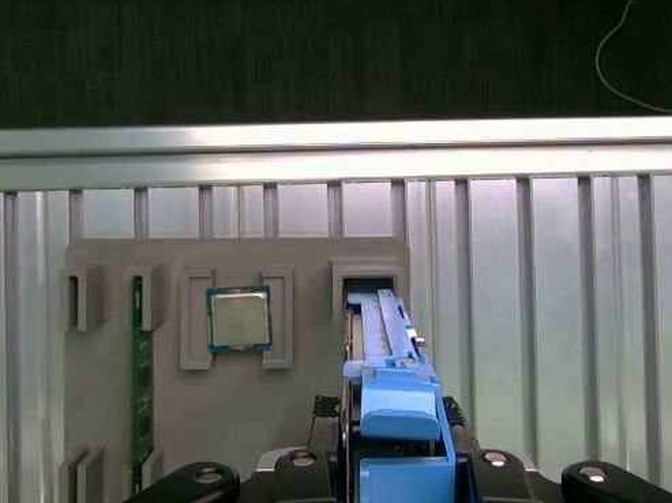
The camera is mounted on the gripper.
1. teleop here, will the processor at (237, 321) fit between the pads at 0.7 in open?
No.
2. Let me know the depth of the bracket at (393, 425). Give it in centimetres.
11.4 cm.
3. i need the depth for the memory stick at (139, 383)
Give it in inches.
12.0 in.
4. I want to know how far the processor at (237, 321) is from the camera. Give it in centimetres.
31.1 cm.
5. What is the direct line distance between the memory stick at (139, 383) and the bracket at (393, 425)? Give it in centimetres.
24.0 cm.
